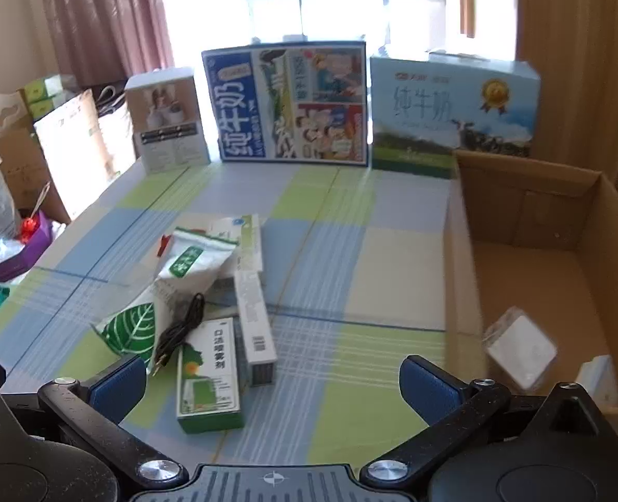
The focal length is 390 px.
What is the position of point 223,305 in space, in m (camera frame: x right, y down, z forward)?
(-0.097, 0.062, 0.435)

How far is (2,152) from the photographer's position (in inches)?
38.75

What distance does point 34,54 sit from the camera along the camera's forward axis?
153.2 cm

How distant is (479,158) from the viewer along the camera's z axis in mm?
424

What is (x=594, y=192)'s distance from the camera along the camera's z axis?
1.312 feet

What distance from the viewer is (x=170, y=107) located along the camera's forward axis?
638 mm

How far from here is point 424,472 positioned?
5.8cm

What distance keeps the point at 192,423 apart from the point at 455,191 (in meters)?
0.341

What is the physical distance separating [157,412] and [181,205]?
372 millimetres

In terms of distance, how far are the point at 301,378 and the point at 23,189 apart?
1245 millimetres

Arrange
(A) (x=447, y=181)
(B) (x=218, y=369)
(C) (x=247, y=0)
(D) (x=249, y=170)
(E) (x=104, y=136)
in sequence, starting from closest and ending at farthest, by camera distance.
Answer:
1. (B) (x=218, y=369)
2. (A) (x=447, y=181)
3. (D) (x=249, y=170)
4. (E) (x=104, y=136)
5. (C) (x=247, y=0)

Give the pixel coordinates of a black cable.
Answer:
(181, 329)

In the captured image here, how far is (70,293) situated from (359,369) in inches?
15.62

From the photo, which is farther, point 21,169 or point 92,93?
point 92,93

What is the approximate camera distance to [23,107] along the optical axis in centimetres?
122.7

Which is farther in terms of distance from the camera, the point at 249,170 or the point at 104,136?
the point at 104,136

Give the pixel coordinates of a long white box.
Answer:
[256,316]

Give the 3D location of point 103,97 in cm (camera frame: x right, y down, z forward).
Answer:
(-83.8, -65.2, 137.2)

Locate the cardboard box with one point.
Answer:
[462, 269]

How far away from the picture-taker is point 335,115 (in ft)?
2.040
